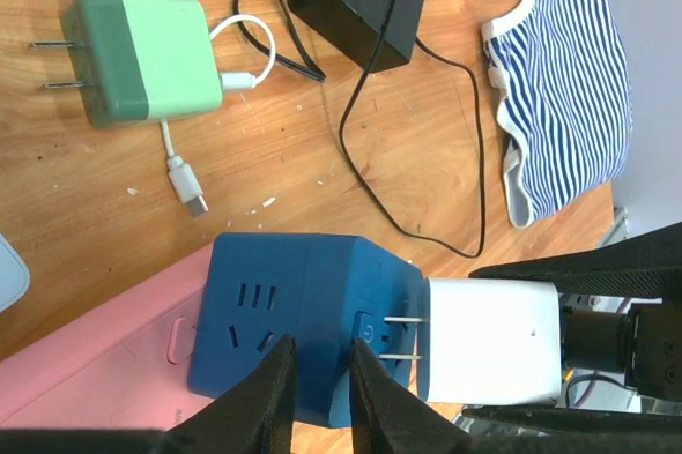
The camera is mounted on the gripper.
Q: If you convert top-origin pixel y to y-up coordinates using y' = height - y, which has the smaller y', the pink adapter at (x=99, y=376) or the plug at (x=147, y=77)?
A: The pink adapter.
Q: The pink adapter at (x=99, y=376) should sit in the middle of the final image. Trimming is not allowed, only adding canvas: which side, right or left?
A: Left.
